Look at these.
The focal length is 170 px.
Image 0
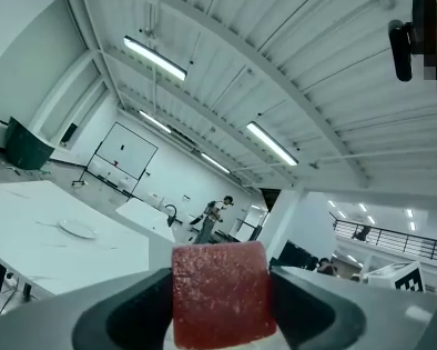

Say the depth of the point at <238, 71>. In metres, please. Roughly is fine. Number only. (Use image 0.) 2.2
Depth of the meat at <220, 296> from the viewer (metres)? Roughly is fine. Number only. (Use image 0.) 0.1
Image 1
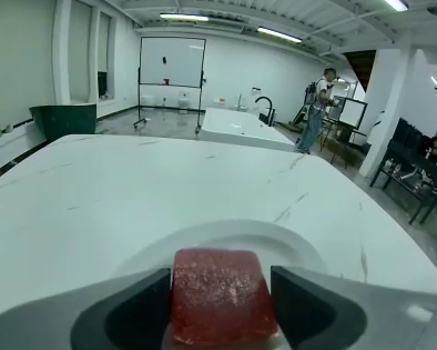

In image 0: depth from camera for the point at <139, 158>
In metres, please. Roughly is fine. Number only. 3.7
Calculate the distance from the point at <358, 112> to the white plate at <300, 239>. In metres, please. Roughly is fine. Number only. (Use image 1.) 3.1
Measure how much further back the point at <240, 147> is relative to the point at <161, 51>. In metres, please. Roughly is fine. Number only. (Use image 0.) 1.9
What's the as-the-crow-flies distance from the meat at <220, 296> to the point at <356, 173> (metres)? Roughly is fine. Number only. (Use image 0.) 3.2
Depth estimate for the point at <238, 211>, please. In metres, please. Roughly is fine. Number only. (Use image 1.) 0.2
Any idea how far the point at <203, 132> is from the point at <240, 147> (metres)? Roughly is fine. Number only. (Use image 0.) 1.2
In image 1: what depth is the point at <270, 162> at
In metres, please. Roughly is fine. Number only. 0.3
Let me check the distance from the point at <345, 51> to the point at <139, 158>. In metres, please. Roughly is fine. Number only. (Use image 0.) 4.1
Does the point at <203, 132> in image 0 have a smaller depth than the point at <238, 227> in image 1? no
